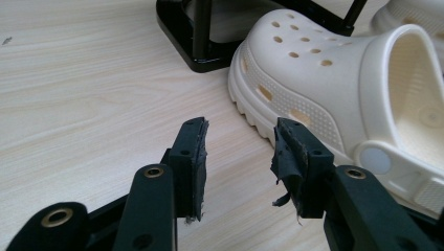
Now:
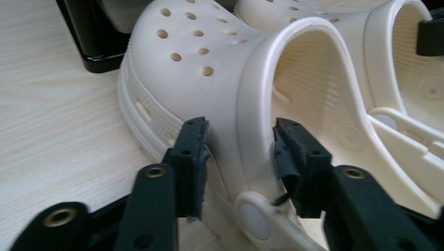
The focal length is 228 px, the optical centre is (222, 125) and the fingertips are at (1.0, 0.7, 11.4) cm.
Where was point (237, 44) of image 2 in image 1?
[343, 45]
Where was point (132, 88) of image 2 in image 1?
[254, 78]
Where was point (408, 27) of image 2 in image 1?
out of view
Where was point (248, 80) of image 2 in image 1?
[368, 65]
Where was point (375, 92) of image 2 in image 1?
out of view
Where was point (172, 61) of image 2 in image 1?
[291, 57]
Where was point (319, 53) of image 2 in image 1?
[408, 52]
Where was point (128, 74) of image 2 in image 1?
[246, 69]
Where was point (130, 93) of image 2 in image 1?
[249, 82]
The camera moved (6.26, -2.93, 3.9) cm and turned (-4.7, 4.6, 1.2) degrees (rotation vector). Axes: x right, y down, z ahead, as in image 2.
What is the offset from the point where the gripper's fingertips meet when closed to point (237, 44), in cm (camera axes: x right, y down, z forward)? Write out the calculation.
Same point in image 1: (343, 45)
Lens distortion: small
With the camera's turn undone = (343, 45) rotated by (4.7, -4.6, -1.2) degrees = (322, 25)
Disparity in x = 322 − 237 = 85 px
Pixels from centre = 322 − 222 = 100 px
Depth = (focal length × move right − pixels from centre × move ahead) / disparity = (228 × 6.26 − 100 × 3.9) / 85 = (1427.28 − 390) / 85 = 1037.28 / 85 = 12.2 cm
Right of the camera = (x − centre x) × depth / focal length = (237 − 222) × 12.2 / 228 = 0.8 cm
Down from the camera = (y − centre y) × depth / focal length = (44 − 125) × 12.2 / 228 = -4.3 cm
From the fingertips = (right, down, depth) − fingertips = (0.8, -4.3, 12.2) − (1.0, 0.7, 11.4) = (-0.2, -5.0, 0.8) cm
If I closed now, would that point be between the fingertips? no
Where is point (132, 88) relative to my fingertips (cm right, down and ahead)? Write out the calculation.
Same point in image 1: (254, 78)
Lens distortion: small
With the camera's turn undone = (254, 78) rotated by (4.7, -4.6, -1.2) degrees = (235, 58)
Disparity in x = 235 − 132 = 103 px
Pixels from centre = 235 − 222 = 13 px
Depth = (focal length × move right − pixels from centre × move ahead) / disparity = (228 × 6.26 − 13 × 3.9) / 103 = (1427.28 − 50.7) / 103 = 1376.58 / 103 = 13.4 cm
Right of the camera = (x − centre x) × depth / focal length = (132 − 222) × 13.4 / 228 = -5.3 cm
Down from the camera = (y − centre y) × depth / focal length = (88 − 125) × 13.4 / 228 = -2.2 cm
From the fingertips = (right, down, depth) − fingertips = (-5.3, -2.2, 13.4) − (1.0, 0.7, 11.4) = (-6.3, -2.9, 2.0) cm
If I closed now, would that point be between the fingertips? no
